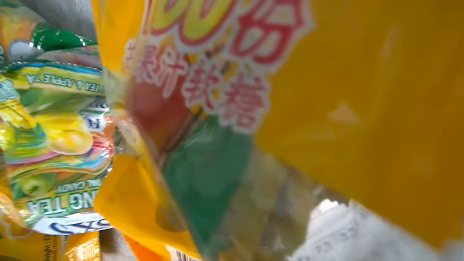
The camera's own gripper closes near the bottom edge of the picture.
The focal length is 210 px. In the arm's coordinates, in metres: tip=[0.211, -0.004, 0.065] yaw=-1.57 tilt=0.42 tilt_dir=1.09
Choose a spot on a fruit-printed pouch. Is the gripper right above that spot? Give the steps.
Fruit-printed pouch: at (38, 106)
Going straight down, the gripper lands at: (272, 194)
Offset right in the picture ≈ -0.152 m
Offset up in the picture ≈ 0.058 m
Picture right, in the arm's axes = (cos(yaw), sin(yaw)) = (cos(-1.57), sin(-1.57)) = (0.001, -1.000)
Picture up, in the arm's axes = (-sin(yaw), cos(yaw)) = (1.000, 0.001)
Move = offset right × picture right + offset up × picture up = -0.152 × (0.001, -1.000) + 0.058 × (1.000, 0.001) = (0.058, 0.152) m
Target = tip + move = (0.211, -0.004) + (0.058, 0.152) = (0.269, 0.148) m
Distance to move = √(0.058² + 0.152²) = 0.163 m
Lined up (within 0.02 m)? 0.163 ≥ 0.02, so no
